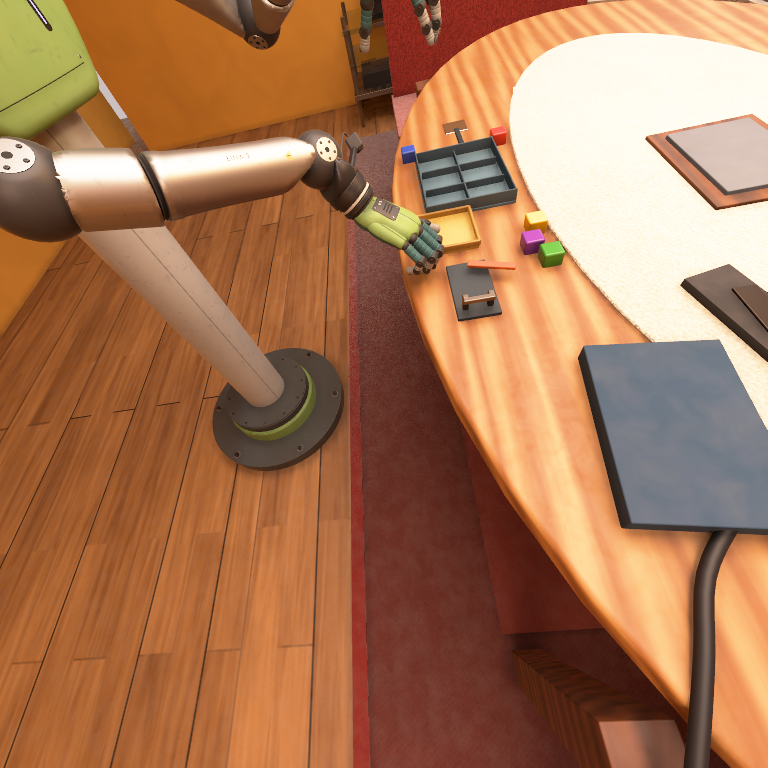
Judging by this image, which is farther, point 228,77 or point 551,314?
point 228,77

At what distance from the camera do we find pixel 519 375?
506 millimetres

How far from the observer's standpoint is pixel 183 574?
116.9 cm

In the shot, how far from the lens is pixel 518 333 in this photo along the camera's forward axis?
1.786ft

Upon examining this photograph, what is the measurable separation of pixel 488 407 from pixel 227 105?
142.81 inches

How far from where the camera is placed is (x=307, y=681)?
962mm

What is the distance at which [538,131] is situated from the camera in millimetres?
824

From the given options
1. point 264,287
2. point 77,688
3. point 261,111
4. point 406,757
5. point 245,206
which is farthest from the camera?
point 261,111

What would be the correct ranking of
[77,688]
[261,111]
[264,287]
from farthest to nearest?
[261,111], [264,287], [77,688]

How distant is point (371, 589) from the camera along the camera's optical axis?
1.03 m

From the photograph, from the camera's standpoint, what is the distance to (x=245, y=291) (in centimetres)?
189.3

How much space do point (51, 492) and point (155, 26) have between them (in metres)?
3.15

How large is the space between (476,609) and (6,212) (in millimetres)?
1168

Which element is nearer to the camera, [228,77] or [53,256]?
[53,256]

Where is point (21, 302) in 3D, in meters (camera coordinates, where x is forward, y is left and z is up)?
(2.204, 2.257, 0.507)

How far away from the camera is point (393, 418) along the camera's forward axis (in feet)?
4.31

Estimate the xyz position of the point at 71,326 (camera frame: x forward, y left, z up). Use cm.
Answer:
(200.2, 176.7, 32.5)

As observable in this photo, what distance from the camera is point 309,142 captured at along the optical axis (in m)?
0.48

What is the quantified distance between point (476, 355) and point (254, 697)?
1.11m

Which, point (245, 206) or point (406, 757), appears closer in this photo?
point (406, 757)

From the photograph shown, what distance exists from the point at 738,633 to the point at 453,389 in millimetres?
368

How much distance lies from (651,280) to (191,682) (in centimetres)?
146.6

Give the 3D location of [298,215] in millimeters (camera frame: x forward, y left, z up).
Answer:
(2196, 530, 1045)
